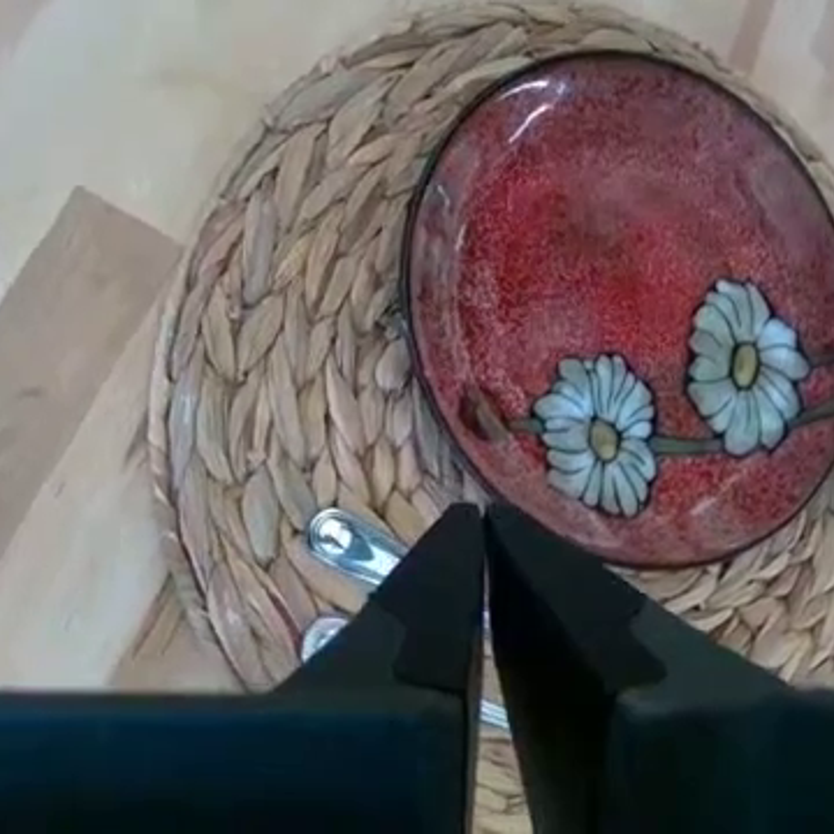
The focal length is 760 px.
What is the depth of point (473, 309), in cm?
29.0
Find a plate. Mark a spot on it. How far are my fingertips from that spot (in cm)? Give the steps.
Where the fingertips would meet: at (488, 546), depth ≈ 10.9 cm
Plate: at (631, 300), depth ≈ 31.1 cm
Ahead = object depth - fingertip depth = 31.1 - 10.9 = 20.2 cm
Right of the fingertips ≈ 7.9 cm
Down from the fingertips ≈ -6.7 cm
Straight-line distance = √(ahead² + right² + down²) = √(20.2² + 7.9² + (-6.7)²) = 22.7 cm
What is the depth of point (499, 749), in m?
0.29
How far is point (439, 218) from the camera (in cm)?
28.6
